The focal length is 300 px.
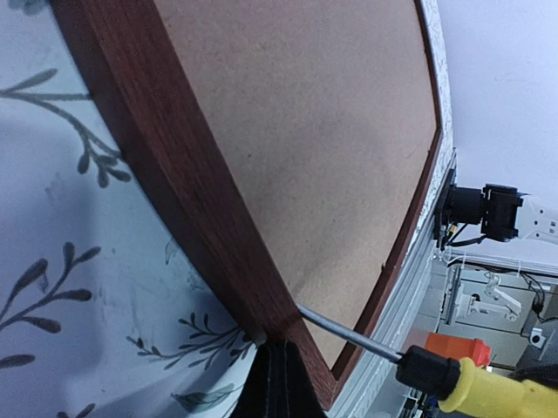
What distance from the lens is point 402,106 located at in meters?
0.193

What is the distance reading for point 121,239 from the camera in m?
0.063

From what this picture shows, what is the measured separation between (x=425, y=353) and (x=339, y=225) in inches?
2.60

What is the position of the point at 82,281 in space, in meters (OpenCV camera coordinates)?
(-0.043, 0.017, 0.055)

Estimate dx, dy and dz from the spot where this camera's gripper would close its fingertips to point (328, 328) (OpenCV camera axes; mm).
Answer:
(18, -7, 6)

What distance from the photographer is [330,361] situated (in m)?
0.142

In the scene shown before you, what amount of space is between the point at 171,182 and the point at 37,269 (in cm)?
3.6

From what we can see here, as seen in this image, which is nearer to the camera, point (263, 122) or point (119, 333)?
point (119, 333)

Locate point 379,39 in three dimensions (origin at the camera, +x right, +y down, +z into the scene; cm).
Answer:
(6.2, -9.9, 15.1)

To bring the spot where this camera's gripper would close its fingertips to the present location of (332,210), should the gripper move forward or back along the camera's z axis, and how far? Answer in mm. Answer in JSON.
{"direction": "forward", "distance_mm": 28}

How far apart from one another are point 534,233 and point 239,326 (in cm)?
44.3

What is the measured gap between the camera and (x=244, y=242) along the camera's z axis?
0.077 meters

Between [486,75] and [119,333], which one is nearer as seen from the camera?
[119,333]

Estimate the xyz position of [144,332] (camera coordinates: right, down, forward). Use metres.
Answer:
(-0.035, 0.034, 0.068)

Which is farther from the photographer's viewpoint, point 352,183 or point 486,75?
point 486,75

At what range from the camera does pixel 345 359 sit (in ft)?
0.490

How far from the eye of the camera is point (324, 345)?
133 millimetres

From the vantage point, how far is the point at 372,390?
24.6 centimetres

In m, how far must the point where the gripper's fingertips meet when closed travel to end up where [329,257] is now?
0.048

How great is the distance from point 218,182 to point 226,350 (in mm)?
60

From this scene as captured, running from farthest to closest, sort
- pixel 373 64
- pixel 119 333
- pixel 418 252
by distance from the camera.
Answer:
pixel 418 252 > pixel 373 64 > pixel 119 333

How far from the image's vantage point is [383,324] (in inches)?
9.37

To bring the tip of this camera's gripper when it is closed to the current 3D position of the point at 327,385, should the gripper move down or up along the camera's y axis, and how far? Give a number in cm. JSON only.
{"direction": "down", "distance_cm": 3.8}

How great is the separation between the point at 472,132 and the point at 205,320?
0.685m

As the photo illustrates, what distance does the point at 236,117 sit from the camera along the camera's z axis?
3.08 inches

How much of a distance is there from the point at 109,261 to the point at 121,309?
1.3 cm

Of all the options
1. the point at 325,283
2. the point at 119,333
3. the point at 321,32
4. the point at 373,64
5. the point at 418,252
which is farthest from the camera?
the point at 418,252
